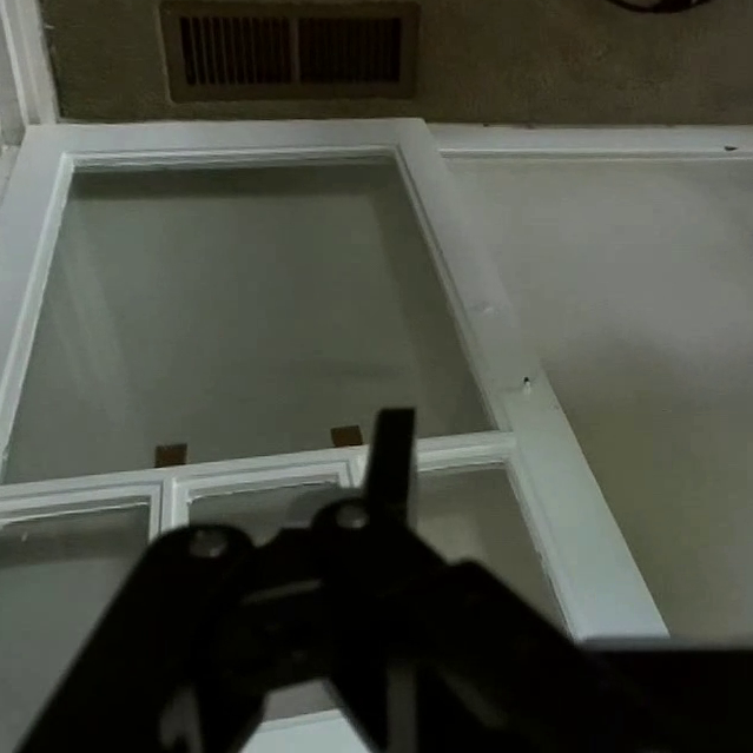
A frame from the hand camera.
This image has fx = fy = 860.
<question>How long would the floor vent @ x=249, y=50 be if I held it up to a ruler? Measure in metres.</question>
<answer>0.326</answer>
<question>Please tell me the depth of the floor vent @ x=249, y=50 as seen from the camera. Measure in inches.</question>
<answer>44.5</answer>
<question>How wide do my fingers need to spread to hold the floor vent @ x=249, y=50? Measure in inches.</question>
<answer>4.7</answer>
